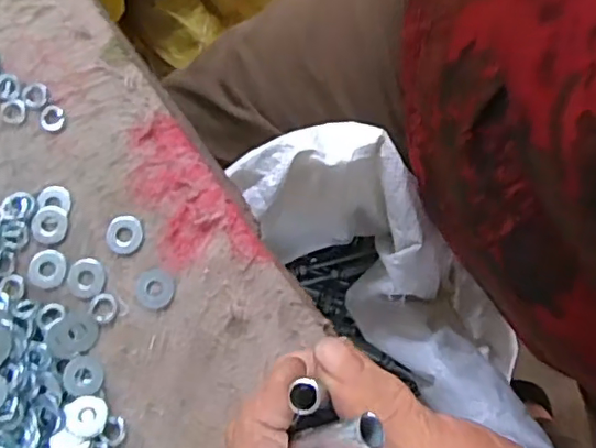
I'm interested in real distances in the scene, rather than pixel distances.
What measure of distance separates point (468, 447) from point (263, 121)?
1.013 feet

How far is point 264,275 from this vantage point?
306 mm

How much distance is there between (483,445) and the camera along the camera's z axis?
20.9cm

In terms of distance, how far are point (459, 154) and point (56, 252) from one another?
21.1cm

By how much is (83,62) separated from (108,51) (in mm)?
14

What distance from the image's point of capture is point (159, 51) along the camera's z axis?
2.557 feet

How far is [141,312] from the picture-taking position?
0.30 metres

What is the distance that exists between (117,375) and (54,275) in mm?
58

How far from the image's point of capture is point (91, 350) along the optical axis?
30.1 cm

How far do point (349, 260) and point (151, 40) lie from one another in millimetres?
395

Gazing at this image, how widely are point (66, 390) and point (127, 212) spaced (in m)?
0.09

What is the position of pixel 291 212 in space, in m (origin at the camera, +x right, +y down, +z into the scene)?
(-0.004, -0.008, 0.429)

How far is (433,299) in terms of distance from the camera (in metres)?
0.52

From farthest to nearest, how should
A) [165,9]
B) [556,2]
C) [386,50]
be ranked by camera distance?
[165,9] > [386,50] > [556,2]

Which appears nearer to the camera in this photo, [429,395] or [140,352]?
[140,352]

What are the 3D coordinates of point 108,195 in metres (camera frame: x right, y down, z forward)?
(-0.095, -0.014, 0.317)

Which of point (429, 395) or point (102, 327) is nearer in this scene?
point (102, 327)

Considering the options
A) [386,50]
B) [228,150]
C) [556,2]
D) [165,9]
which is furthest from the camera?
[165,9]

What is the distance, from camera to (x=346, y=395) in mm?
207

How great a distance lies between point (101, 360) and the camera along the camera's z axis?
301 mm

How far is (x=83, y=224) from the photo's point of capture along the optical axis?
31.5 cm

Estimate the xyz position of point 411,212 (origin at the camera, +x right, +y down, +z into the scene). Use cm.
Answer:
(7.4, -0.7, 41.3)

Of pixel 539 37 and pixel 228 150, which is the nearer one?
pixel 539 37
